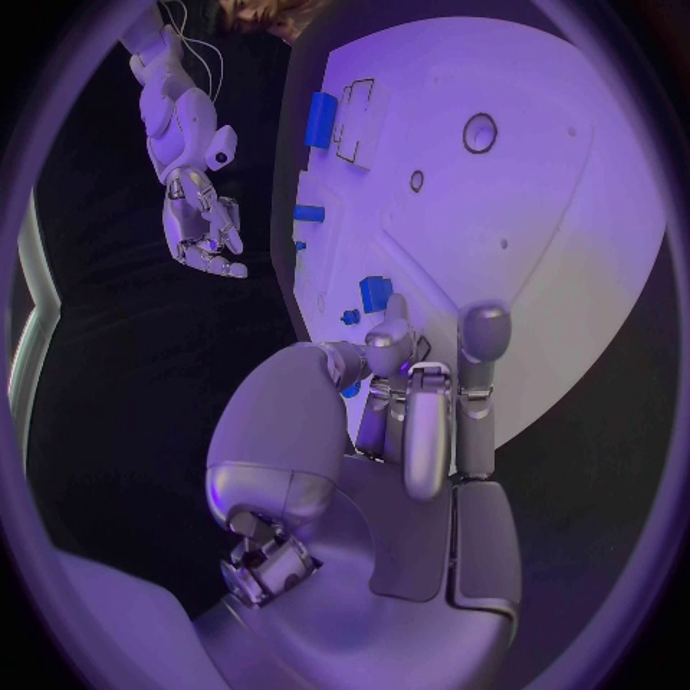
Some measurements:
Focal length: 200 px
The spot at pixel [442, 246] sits 111 millimeters from the camera.
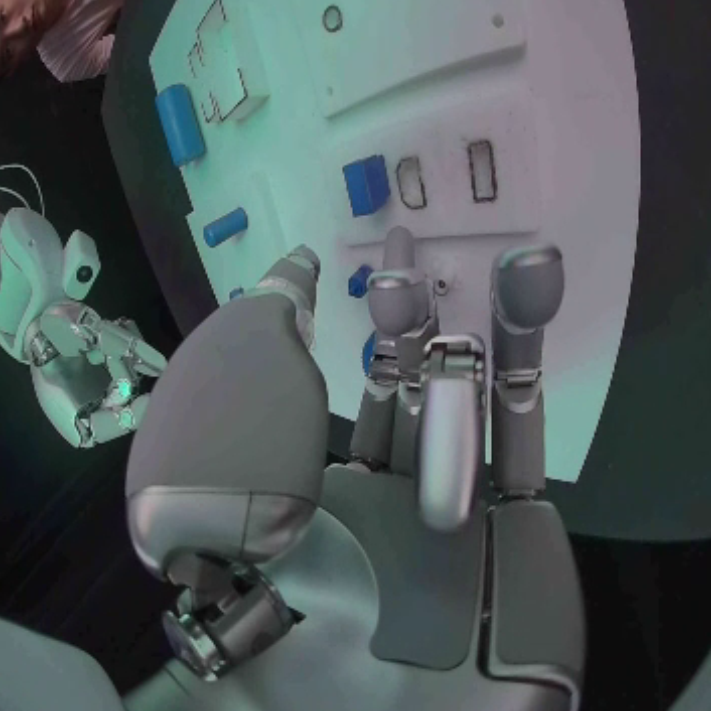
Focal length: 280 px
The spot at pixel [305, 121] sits 146 millimeters from the camera.
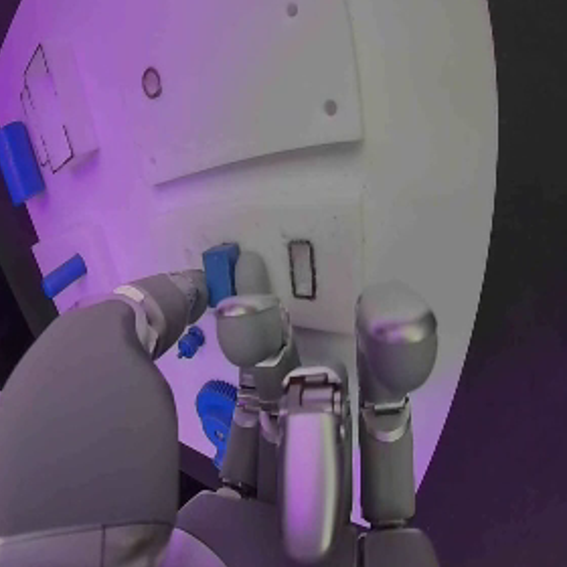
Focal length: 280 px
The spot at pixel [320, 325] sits 131 millimeters from the camera.
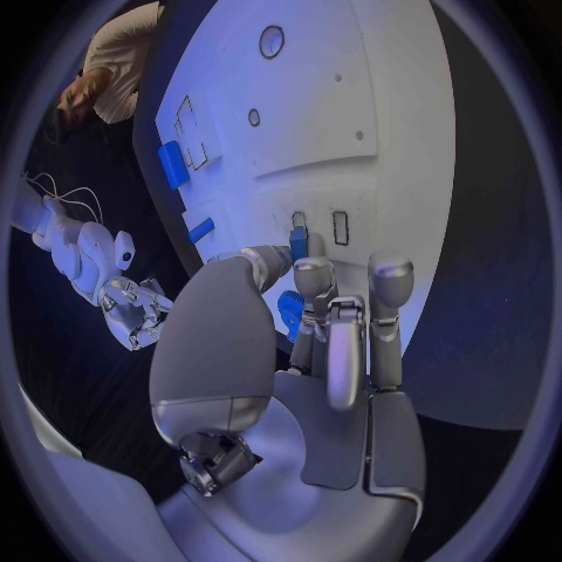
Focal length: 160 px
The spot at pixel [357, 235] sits 109 millimeters from the camera.
